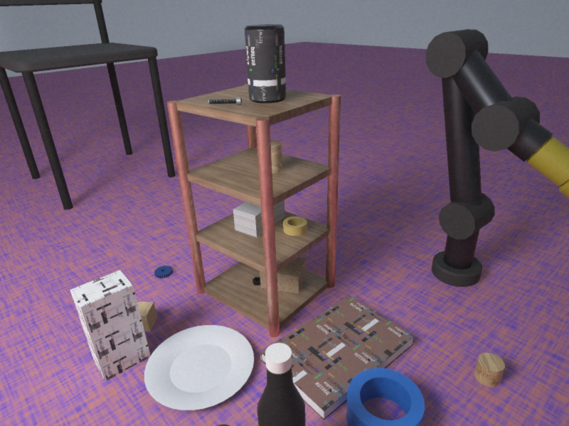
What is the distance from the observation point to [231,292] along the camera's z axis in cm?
91.5

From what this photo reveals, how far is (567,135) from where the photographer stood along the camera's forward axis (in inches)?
73.70

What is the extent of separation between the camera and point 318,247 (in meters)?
1.095

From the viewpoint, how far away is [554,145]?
0.691m

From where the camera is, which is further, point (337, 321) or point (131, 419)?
point (337, 321)

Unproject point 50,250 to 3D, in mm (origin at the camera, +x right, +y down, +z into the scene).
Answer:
(-639, 102, 1124)

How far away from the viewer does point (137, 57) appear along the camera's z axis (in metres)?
1.334

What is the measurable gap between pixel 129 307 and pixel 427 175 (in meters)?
1.167

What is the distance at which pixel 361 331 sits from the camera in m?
0.783

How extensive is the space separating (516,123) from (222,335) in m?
0.649

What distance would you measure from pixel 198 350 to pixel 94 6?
1.411 m

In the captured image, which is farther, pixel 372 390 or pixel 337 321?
pixel 337 321

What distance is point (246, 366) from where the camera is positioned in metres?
0.730

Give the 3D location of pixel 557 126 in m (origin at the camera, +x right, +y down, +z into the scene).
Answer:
(1.329, -0.421, 2.004)

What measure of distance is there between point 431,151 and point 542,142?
1.072 meters

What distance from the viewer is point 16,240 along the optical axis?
1178 mm

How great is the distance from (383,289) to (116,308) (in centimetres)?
55.9

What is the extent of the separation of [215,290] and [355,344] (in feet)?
1.105

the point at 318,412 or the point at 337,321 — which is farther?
the point at 337,321

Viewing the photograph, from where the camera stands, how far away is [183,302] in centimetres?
90.9

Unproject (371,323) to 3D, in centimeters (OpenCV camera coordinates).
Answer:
(17.0, 21.6, 80.3)
